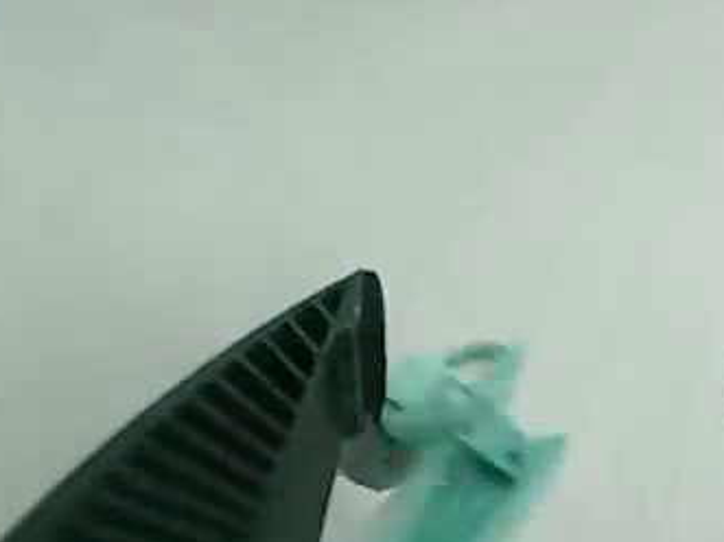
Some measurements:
1. Find the depth of pixel 657,387. Measure in millimeters.
It's roughly 353 mm from the lens.
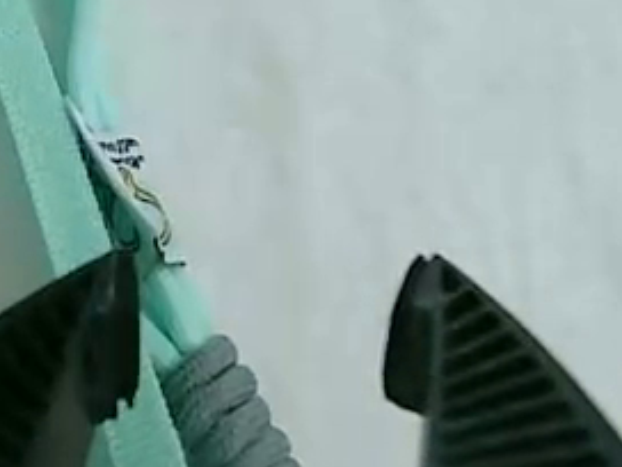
2. Find the depth of pixel 556,42. Measure in millimeters.
It's roughly 229 mm from the lens.
